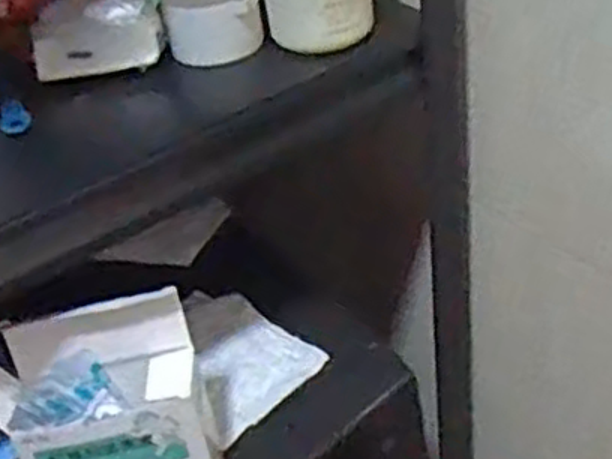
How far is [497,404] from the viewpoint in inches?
33.98

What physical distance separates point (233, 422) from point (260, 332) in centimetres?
9.4

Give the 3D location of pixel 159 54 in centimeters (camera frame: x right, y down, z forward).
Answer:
(-10.3, -12.4, 65.8)

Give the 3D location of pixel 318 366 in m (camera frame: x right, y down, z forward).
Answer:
(0.011, 0.109, 0.750)

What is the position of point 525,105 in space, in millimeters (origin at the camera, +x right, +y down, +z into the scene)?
(173, -97, 719)

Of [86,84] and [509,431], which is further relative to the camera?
[509,431]

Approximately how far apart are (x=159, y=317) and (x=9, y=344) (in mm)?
98

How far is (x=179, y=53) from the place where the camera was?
0.668 meters

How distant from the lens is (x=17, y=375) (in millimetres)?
655

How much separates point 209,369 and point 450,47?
1.041 ft

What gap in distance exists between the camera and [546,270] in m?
0.775

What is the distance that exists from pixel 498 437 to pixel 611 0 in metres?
0.425

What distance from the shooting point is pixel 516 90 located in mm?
716

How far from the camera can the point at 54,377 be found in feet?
2.110

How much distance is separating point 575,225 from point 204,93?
31.1 centimetres

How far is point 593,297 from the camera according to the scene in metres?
0.746

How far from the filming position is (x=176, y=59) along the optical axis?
0.672m

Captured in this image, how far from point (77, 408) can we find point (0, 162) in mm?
174

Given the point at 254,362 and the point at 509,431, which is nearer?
the point at 254,362

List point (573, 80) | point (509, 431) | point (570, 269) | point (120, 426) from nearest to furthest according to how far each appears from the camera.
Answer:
point (120, 426) → point (573, 80) → point (570, 269) → point (509, 431)

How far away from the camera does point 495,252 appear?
813 millimetres

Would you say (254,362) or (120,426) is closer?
(120,426)

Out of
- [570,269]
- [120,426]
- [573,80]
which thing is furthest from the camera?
[570,269]
